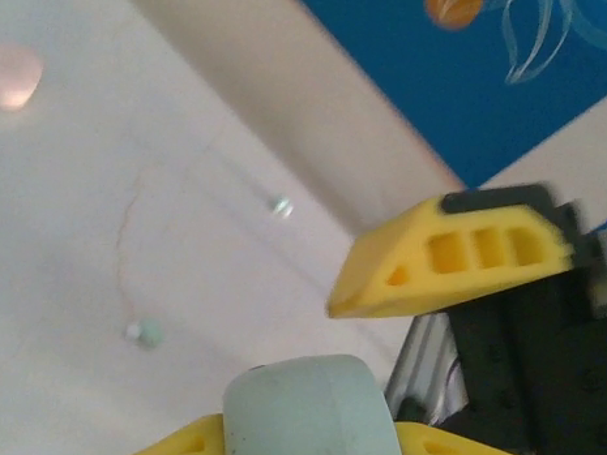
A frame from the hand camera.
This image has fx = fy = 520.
which nearer the loose teal bud at 145,331 or the pale teal charging case at 311,437 ... the pale teal charging case
the loose teal bud at 145,331 to the pale teal charging case at 311,437 dist ... 36 cm
more distant of pixel 244,133 / pixel 110,363 ... pixel 244,133
depth at pixel 371,271 ... 13 cm
pixel 498,353/pixel 571,239 farther from lens ... pixel 498,353
pixel 428,37 camera distance ... 59 cm
